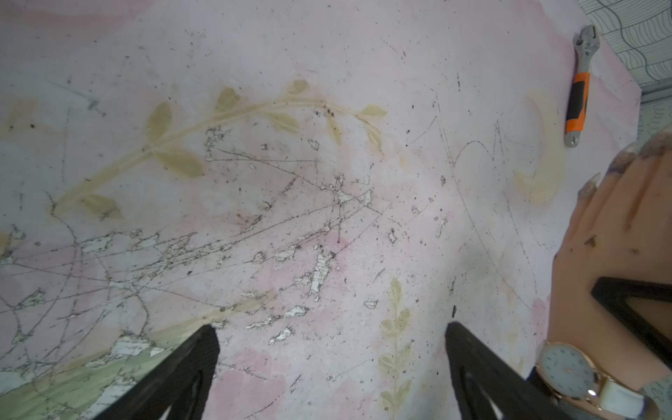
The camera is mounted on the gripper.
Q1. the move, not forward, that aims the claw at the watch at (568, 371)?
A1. Jog 6.4in to the right and 3.1in down.

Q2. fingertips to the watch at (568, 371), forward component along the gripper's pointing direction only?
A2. The watch at (568, 371) is 1.3in ahead.

